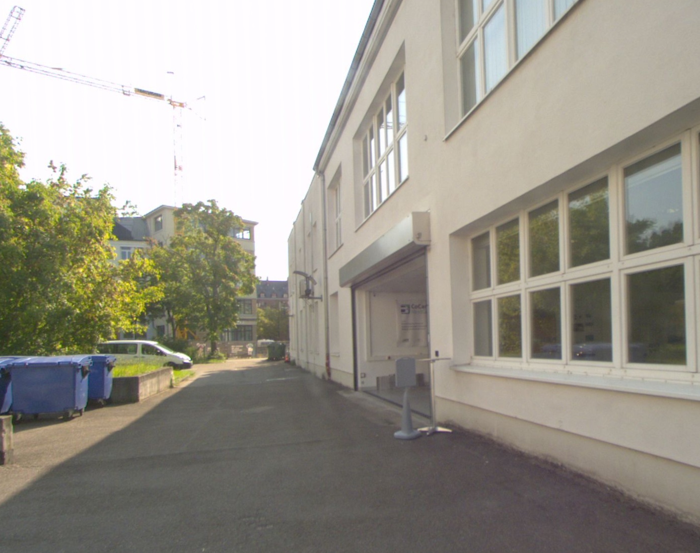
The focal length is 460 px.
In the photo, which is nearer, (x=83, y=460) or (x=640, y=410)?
(x=640, y=410)

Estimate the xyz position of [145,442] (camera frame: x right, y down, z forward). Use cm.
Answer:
(-346, 291, 831)

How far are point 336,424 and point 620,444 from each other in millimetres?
6411

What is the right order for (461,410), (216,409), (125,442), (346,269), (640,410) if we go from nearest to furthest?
(640,410), (461,410), (125,442), (216,409), (346,269)

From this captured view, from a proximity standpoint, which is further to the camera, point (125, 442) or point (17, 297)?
point (17, 297)

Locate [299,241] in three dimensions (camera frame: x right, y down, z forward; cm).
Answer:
(-271, -193, 2818)

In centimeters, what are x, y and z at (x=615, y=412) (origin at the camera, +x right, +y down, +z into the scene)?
(227, 115, 351)

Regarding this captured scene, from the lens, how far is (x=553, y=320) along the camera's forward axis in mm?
8372

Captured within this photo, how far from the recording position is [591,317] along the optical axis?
859cm

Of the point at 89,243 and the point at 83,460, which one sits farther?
the point at 89,243

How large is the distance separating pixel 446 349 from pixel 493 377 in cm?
129

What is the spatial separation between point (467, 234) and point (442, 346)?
1.89m

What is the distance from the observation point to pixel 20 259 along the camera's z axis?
1385cm

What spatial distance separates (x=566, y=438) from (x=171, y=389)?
16.8 meters

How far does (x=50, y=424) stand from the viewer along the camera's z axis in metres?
10.8

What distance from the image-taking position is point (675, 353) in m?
8.19

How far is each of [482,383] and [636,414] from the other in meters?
2.62

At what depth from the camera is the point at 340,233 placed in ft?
58.2

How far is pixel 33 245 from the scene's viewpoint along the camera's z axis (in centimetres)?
1525

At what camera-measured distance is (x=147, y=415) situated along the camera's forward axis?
1169cm

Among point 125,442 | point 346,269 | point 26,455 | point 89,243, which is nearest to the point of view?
point 26,455

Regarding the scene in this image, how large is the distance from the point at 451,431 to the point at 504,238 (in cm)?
314

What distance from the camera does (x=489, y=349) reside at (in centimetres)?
767
